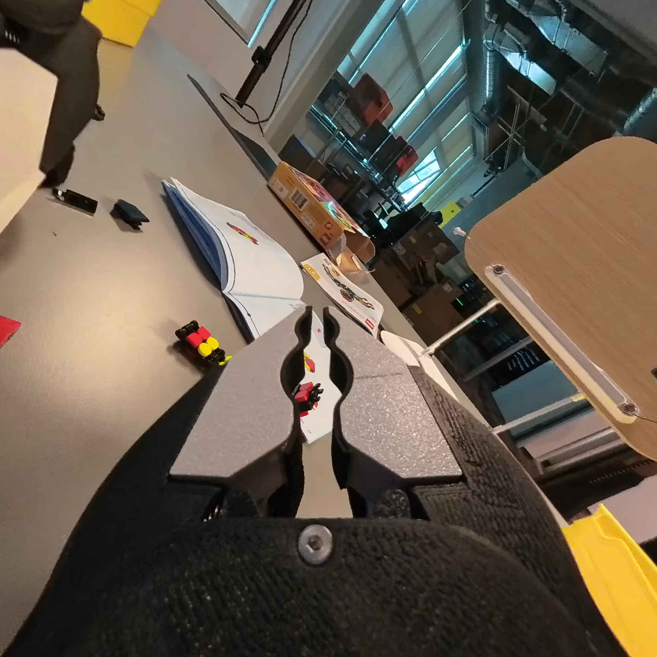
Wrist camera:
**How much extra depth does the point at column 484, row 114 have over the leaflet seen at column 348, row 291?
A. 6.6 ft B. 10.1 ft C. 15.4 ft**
C

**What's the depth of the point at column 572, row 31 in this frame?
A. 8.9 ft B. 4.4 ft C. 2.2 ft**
A

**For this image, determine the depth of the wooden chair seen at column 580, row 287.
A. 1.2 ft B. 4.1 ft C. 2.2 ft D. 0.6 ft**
A

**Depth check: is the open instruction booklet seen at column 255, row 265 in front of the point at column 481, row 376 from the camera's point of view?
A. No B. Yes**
B

